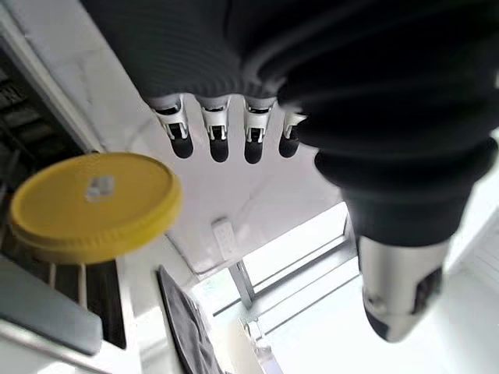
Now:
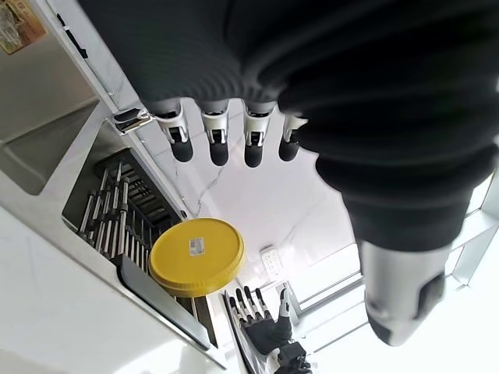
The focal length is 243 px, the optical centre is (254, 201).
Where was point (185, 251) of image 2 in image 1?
[80, 192]
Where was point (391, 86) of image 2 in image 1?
on the gripper
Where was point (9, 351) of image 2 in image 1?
out of view
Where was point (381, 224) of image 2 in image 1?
on the gripper
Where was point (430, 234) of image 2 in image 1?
on the gripper
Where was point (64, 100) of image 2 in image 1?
out of view
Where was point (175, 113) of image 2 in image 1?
on the gripper
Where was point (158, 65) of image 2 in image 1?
on the gripper
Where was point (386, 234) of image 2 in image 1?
on the gripper
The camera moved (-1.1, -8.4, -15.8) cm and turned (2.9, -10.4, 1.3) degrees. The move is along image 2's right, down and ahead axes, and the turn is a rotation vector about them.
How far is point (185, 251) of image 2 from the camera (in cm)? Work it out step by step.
Match in image 1: (80, 192)
Lens distortion: small
Corrected for the turn = (80, 192) rotated by (-2.9, 10.4, -1.3) degrees = (140, 208)
Parallax in x = 140 - 185 = -45 px
Pixels from centre = 140 - 254 = -114 px
Depth = (focal length · move right - pixels from centre · move ahead) / parallax = (243 · (-1.1) - (-114) · (-15.8)) / (-45) = (-267.3 - 1801.2) / (-45) = -2068.5 / (-45) = 46.0 cm
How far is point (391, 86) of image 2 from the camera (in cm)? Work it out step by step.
Match in image 1: it moves with the camera, so can't triangulate
Depth ≈ 4.6 cm
